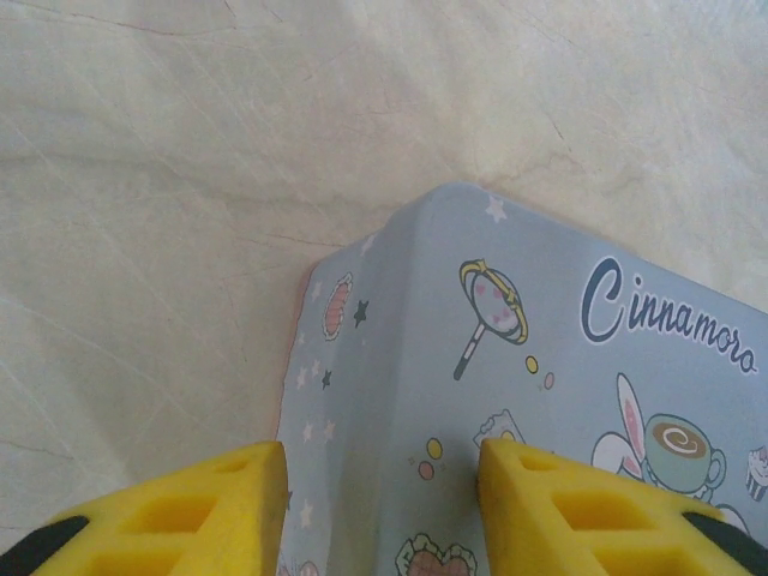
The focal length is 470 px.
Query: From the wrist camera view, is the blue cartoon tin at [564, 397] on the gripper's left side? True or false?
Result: false
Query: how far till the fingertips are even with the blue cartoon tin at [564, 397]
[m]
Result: 0.021m
